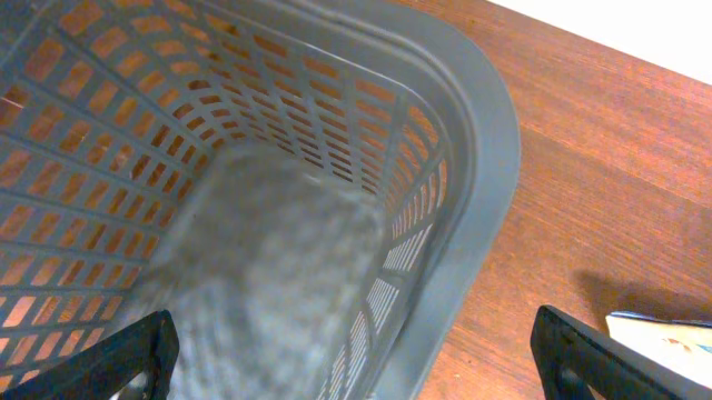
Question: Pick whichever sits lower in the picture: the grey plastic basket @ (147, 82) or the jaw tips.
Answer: The jaw tips.

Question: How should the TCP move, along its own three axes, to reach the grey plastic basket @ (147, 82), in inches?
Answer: 6.9 in to the left; 1.2 in up; 9.4 in forward.

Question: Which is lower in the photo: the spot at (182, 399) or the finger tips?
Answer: The spot at (182, 399).

